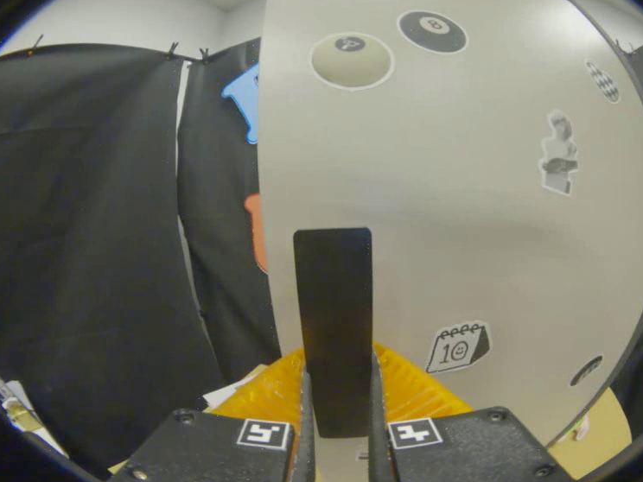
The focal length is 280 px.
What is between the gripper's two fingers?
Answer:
A flat black handle-like piece is between the gripper's fingers.
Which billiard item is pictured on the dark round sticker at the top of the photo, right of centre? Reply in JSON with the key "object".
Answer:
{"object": "8-ball"}
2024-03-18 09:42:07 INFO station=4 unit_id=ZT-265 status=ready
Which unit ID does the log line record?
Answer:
The log line records the unit ID ZT-265.
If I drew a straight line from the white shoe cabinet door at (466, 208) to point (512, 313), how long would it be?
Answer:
0.102 m
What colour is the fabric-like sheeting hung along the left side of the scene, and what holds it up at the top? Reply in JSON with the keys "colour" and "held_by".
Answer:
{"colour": "black", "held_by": "clips"}
